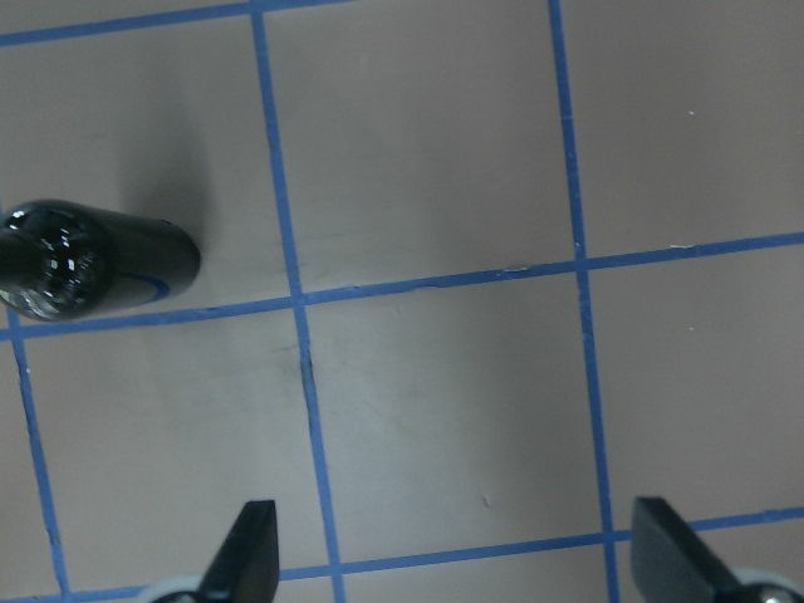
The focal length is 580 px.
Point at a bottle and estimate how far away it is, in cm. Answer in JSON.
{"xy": [77, 260], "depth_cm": 32.5}
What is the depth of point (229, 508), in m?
0.505
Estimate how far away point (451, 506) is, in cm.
50.5
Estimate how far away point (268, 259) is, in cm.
48.7
